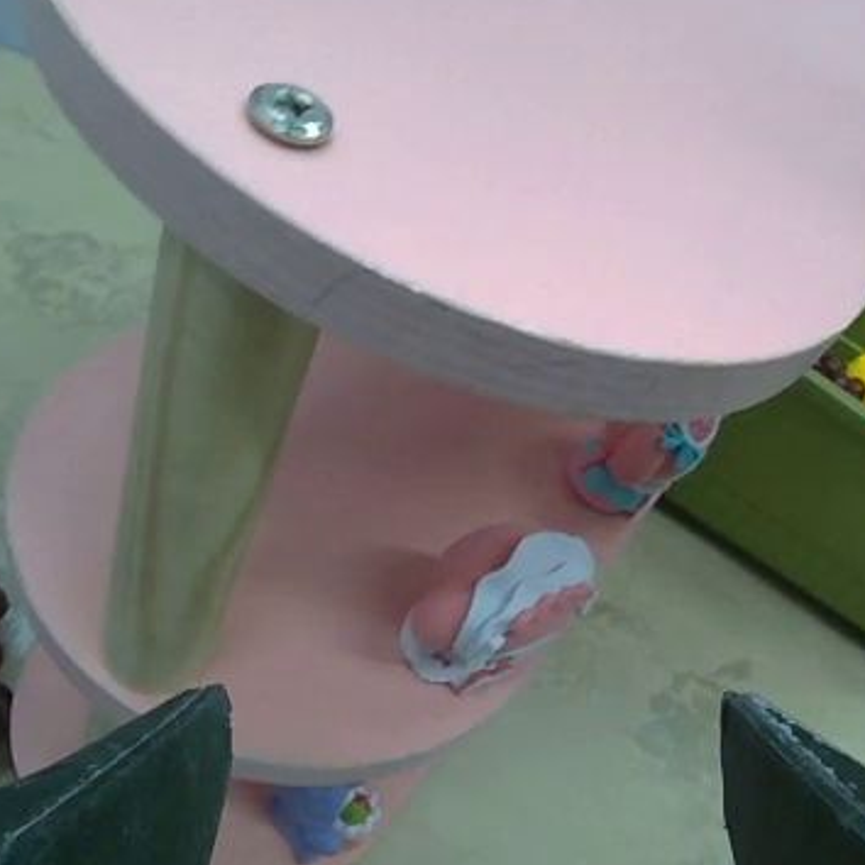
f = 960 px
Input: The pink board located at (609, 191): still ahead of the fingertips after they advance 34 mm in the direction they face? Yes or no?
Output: Yes.
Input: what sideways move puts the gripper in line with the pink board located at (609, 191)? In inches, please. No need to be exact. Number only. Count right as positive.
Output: +1
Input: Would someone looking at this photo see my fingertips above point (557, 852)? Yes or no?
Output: Yes.
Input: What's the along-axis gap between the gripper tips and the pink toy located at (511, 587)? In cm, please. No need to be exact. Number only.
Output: 8
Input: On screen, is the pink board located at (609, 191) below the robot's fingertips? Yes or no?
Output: No.
